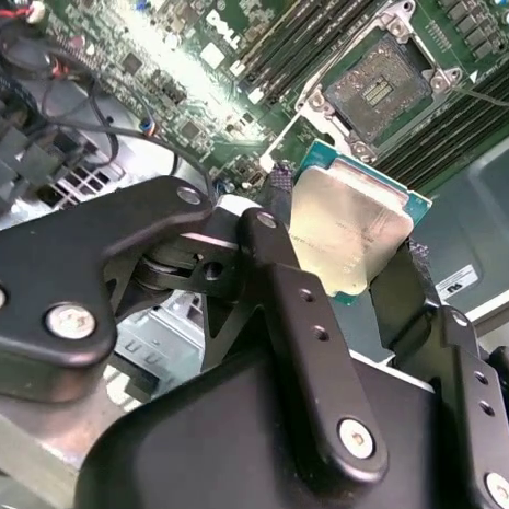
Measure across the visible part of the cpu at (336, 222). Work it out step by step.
Physical span ~ 4.0 cm
Opposite edges: (291, 197), (392, 254)
Span in pixels = sqrt((392 - 291)**2 + (254 - 197)**2) = 116 px
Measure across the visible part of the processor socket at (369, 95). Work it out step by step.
Physical span ~ 8.7 cm
Opposite edges: (327, 135), (424, 44)
Span in pixels = sqrt((424 - 327)**2 + (135 - 44)**2) = 133 px
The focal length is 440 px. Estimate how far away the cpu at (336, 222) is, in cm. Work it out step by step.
Depth = focal length * physical span / span in pixels = 440 * 4.0 / 116 = 15.2 cm
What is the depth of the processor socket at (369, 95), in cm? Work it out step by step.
Depth = focal length * physical span / span in pixels = 440 * 8.7 / 133 = 28.8 cm
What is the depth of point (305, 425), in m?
0.063
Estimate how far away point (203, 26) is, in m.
0.287
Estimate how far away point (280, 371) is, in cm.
7.4
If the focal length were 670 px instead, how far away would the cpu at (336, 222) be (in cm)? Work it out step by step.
Depth = focal length * physical span / span in pixels = 670 * 4.0 / 116 = 23.1 cm
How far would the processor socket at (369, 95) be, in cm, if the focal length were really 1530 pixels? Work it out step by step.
Depth = focal length * physical span / span in pixels = 1530 * 8.7 / 133 = 100.1 cm
